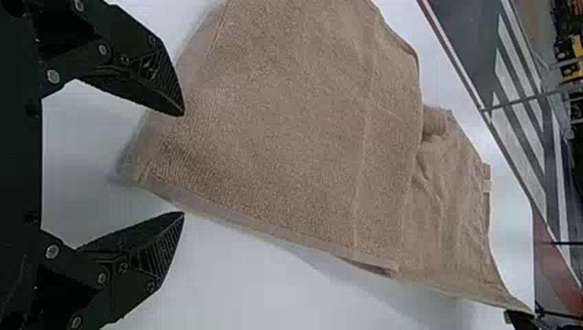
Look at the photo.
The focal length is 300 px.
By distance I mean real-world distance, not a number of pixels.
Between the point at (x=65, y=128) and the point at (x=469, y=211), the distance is 55.9 centimeters.
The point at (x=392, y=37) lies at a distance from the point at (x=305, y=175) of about 27.0 centimeters.
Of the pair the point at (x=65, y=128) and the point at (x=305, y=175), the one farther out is the point at (x=305, y=175).
